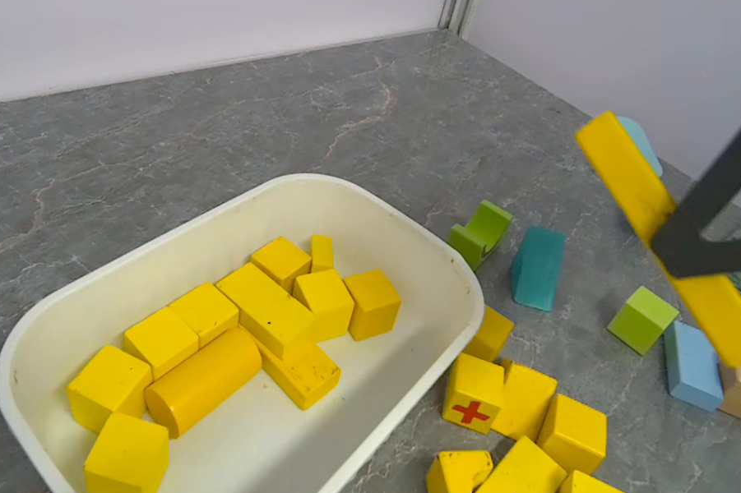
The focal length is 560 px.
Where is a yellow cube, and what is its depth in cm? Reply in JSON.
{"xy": [113, 380], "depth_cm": 28.6}
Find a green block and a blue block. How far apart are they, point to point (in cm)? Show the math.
Green block: at (640, 324), depth ≈ 40.0 cm
Blue block: at (689, 352), depth ≈ 39.5 cm
Offset across the image ≈ 3.7 cm
Depth offset = 40.0 − 39.5 = 0.5 cm
Straight-line distance = √(offset across the image² + depth offset²) = √(3.7² + 0.5²) = 3.7 cm
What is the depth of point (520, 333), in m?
0.405
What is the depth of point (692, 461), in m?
0.350
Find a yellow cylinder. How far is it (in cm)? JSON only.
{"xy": [201, 383], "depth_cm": 29.8}
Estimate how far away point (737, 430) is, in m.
0.372
